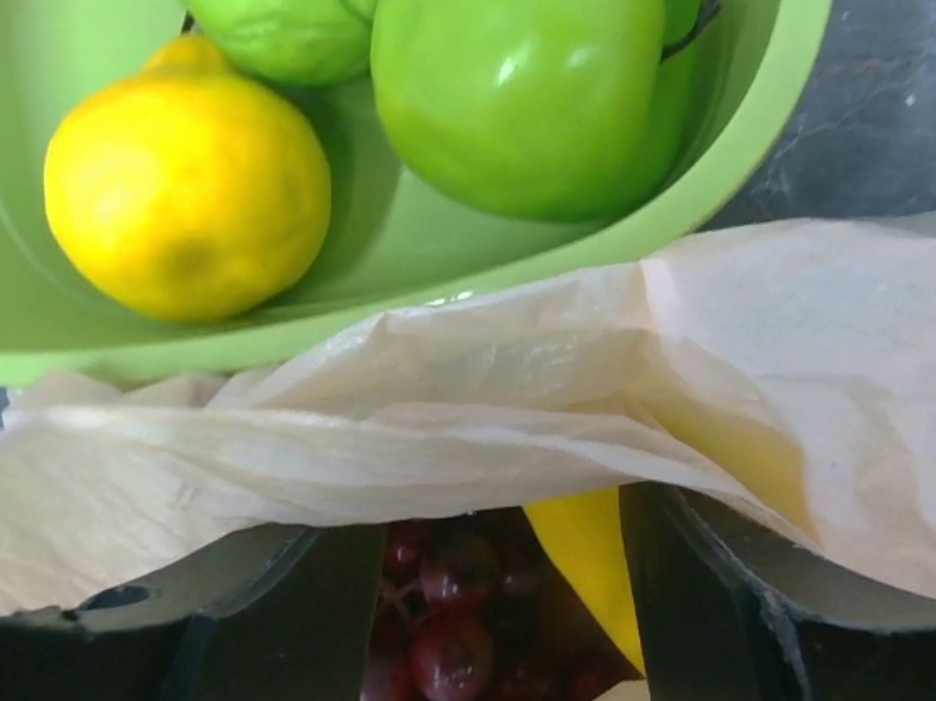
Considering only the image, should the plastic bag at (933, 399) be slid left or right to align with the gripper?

left

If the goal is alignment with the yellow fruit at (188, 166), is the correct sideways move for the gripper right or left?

left

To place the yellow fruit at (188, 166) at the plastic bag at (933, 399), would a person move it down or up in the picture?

down

